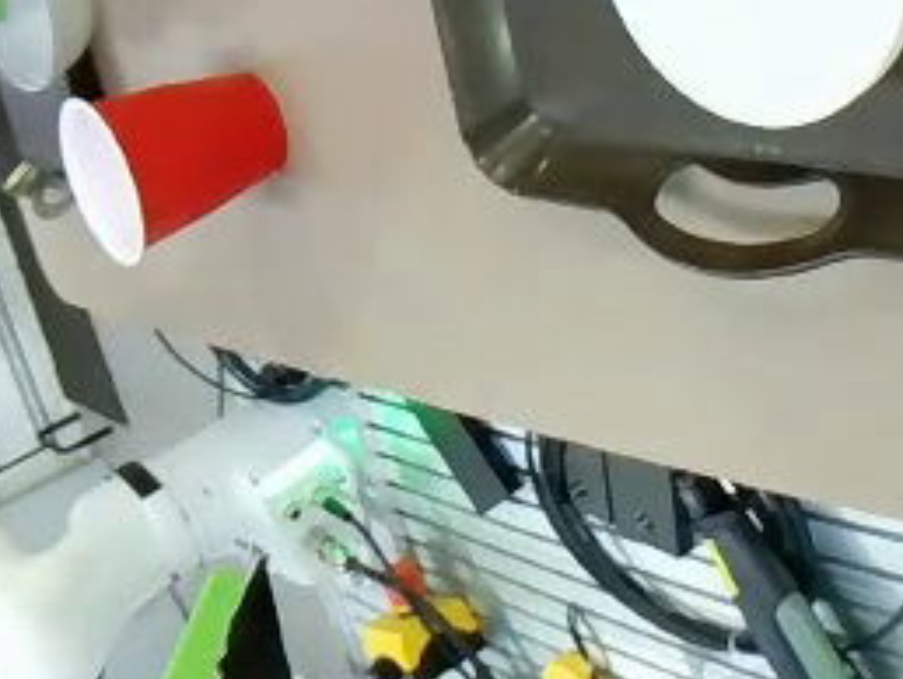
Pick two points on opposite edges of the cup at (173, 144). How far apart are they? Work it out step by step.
Physical size ≈ 8.1 cm
Opposite edges: (164, 84), (187, 226)
Size in pixels = √((187 − 164)² + (226 − 84)²) = 144 px
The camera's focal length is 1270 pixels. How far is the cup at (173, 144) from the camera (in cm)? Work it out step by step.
Distance from the camera = focal length × physical size ÷ size in pixels = 1270 × 8.1 ÷ 144 = 71.4 cm
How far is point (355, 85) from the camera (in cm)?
64.5
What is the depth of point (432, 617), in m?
1.097
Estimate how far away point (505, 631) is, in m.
1.081
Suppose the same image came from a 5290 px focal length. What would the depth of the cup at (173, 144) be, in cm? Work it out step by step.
Distance from the camera = focal length × physical size ÷ size in pixels = 5290 × 8.1 ÷ 144 = 297.6 cm
